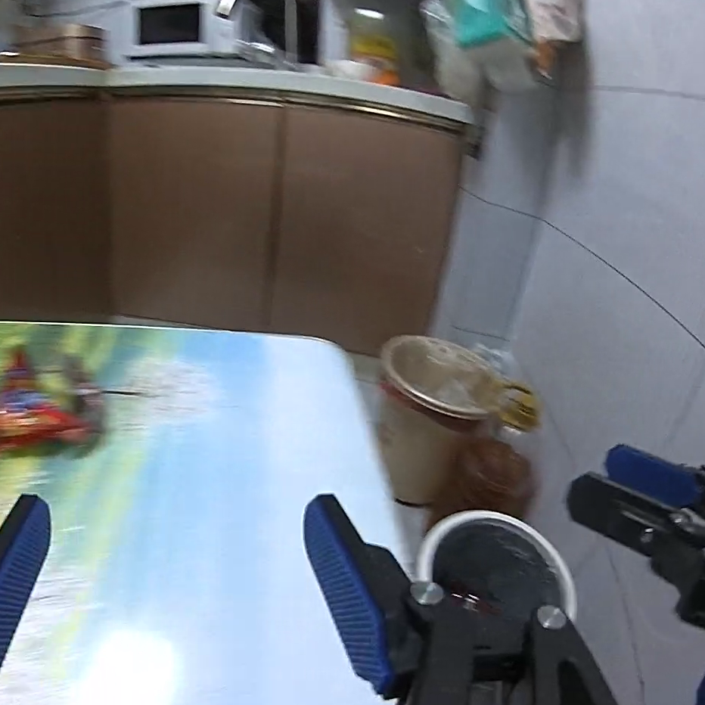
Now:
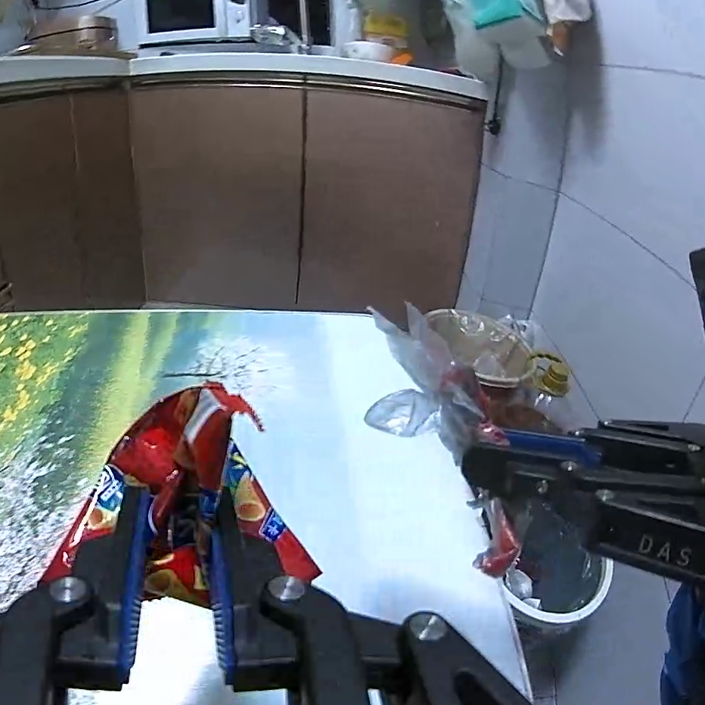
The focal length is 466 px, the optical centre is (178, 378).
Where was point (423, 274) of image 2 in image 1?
[397, 298]
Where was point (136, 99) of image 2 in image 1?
[114, 110]
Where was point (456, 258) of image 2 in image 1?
[432, 284]
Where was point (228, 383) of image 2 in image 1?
[154, 402]
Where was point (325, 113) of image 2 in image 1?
[306, 132]
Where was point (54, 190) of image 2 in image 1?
[20, 198]
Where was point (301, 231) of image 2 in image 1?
[273, 251]
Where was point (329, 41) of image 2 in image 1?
[316, 59]
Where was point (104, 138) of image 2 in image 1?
[77, 148]
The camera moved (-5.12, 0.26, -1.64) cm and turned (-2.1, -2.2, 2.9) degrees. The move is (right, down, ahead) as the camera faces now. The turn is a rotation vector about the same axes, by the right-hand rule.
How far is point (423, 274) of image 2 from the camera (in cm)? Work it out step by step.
Match in image 1: (397, 298)
Lens distortion: too large to triangulate
Depth ~ 108.8 cm
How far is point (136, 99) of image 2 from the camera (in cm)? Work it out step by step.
Match in image 1: (114, 110)
Lens distortion: too large to triangulate
Depth ~ 104.8 cm
